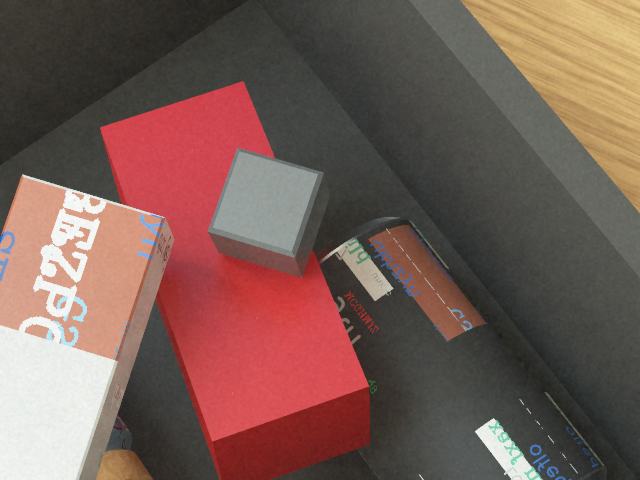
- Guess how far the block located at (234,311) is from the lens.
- 536 mm
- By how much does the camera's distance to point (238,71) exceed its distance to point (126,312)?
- 194 mm
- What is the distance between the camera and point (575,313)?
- 561 mm
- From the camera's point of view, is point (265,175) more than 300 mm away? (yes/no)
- yes
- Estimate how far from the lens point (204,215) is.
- 552 mm
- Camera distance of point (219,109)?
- 571 mm
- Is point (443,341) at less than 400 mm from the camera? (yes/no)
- no
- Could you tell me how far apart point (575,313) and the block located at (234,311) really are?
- 115 mm
